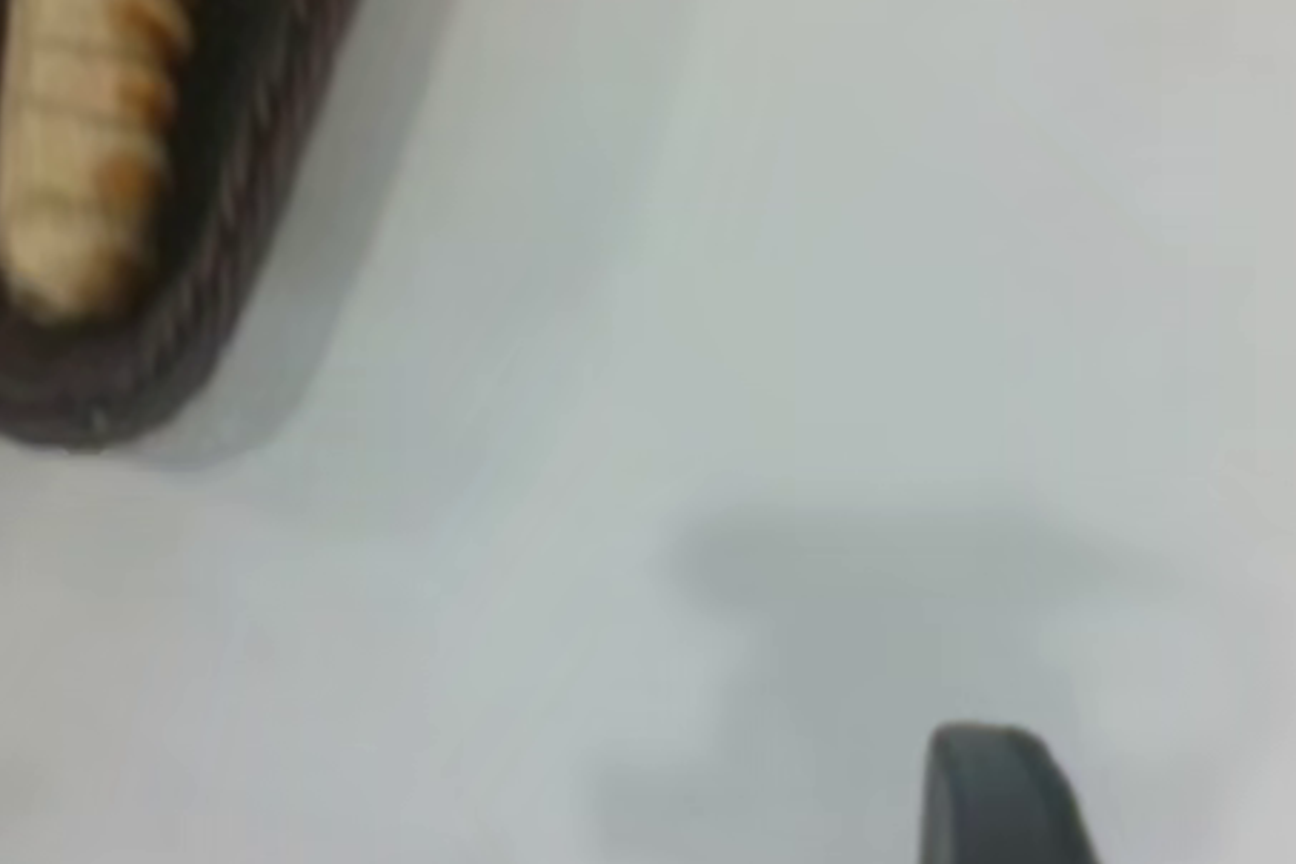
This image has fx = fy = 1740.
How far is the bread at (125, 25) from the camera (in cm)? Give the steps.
Actual span ≈ 4.0 cm
Edges: (10, 14), (190, 32)
Span in the image = √((190 - 10)² + (32 - 14)²) = 181 px
Depth = focal length × actual span / span in the image = 1740 × 4.0 / 181 = 38.5 cm
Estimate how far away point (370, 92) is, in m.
0.475
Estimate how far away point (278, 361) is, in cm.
47.0
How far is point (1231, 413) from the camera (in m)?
0.468
